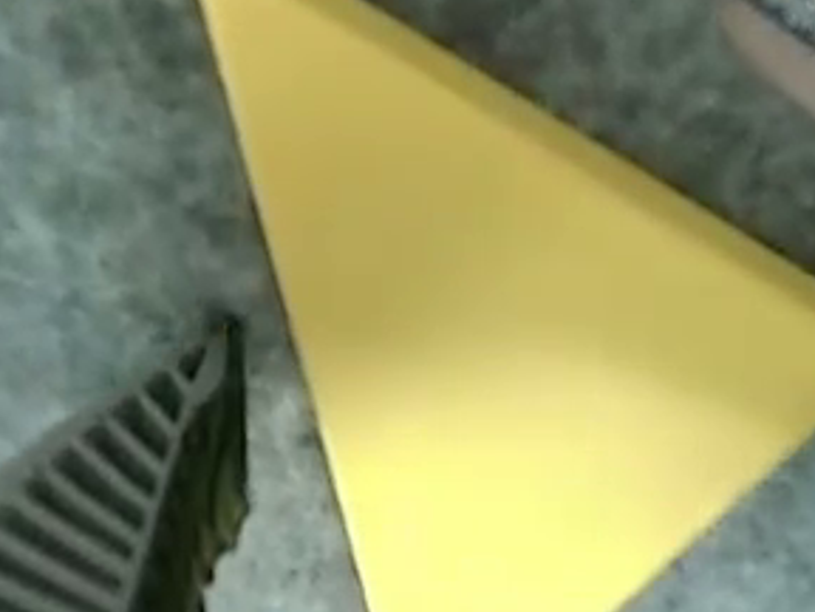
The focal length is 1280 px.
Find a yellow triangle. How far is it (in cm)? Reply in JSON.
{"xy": [524, 341], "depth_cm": 11.5}
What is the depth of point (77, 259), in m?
0.118
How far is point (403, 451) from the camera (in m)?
0.121
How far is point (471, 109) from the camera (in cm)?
10.4
